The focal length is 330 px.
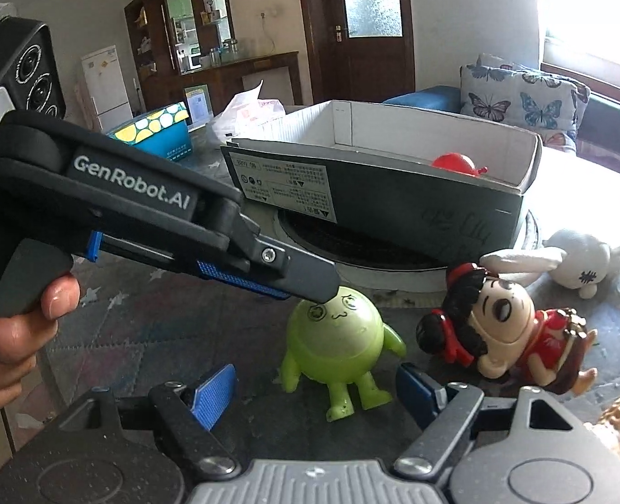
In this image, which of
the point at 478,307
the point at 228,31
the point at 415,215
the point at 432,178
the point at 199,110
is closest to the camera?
the point at 478,307

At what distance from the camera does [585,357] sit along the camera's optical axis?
0.155 metres

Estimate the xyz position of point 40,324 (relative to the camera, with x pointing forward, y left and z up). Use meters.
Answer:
(0.099, 0.107, -0.025)

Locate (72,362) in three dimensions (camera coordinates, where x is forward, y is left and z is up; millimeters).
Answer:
(207, 188, -81)

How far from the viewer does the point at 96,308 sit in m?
0.256

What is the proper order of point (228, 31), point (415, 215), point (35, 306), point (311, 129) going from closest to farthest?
point (35, 306)
point (415, 215)
point (311, 129)
point (228, 31)

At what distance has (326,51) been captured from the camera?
2.313 meters

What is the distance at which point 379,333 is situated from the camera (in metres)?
0.158

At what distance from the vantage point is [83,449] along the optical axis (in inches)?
1.94

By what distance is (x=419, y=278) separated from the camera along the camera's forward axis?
0.242 m

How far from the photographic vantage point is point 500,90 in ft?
4.197

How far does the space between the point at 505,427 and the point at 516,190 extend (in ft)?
0.543

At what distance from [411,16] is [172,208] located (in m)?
2.231

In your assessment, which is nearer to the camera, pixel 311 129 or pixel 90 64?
pixel 311 129

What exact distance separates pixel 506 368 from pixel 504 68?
1.794 meters

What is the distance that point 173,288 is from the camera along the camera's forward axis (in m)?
0.264

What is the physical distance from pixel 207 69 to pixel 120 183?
7.915 feet

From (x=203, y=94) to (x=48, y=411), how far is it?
4127 millimetres

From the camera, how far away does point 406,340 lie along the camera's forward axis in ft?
0.635

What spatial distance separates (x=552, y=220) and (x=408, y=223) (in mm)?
178

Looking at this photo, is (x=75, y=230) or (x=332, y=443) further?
(x=332, y=443)

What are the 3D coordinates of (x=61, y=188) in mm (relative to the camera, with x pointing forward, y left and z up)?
(71, 66, 19)

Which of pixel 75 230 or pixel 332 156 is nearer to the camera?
pixel 75 230
